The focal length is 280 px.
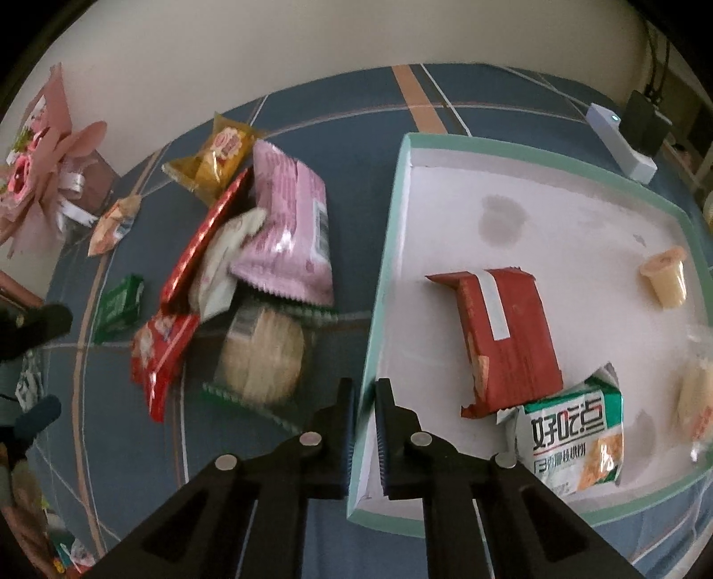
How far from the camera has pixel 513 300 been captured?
122 mm

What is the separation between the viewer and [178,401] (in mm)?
160

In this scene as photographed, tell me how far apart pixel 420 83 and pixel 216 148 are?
0.26 meters

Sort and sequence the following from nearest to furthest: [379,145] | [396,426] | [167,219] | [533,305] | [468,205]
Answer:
[396,426] < [533,305] < [468,205] < [379,145] < [167,219]

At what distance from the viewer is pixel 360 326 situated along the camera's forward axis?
15.5 centimetres

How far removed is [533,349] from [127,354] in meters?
0.31

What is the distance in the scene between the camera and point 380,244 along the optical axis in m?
0.17

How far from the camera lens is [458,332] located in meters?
0.14

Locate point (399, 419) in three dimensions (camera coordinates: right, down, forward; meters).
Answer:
(0.013, 0.037, 0.091)

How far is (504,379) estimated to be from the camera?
10.9 centimetres

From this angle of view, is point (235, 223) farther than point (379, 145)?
No

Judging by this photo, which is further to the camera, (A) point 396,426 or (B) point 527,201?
(B) point 527,201

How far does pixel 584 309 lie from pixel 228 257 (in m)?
0.21

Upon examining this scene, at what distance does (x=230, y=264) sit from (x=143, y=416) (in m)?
0.16

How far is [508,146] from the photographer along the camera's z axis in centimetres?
15.1

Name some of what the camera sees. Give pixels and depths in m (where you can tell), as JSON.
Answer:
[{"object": "pink bag", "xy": [288, 232], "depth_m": 0.127}, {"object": "round cracker pack", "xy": [264, 356], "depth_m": 0.136}, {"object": "white pack", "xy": [223, 262], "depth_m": 0.128}, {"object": "small jelly cup", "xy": [665, 279]}, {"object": "tray", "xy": [512, 149], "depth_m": 0.151}, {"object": "pink flowers", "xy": [41, 165]}]

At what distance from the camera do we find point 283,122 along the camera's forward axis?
25.6 centimetres

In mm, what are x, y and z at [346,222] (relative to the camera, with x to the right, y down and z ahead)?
(-10, -64, 182)
